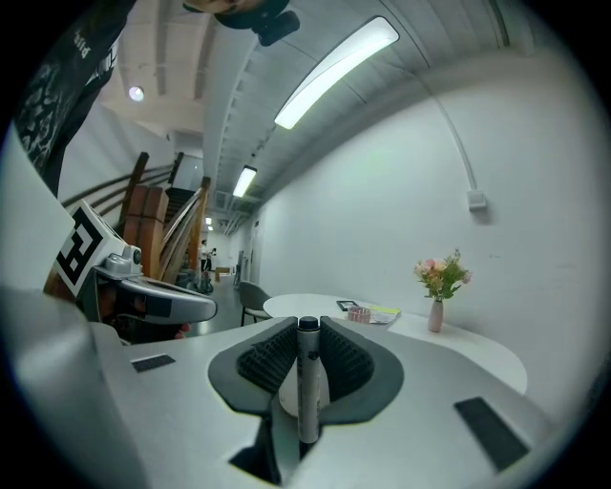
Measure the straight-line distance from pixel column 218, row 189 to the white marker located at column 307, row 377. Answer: 4.08 m
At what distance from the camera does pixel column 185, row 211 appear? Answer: 1.24 m
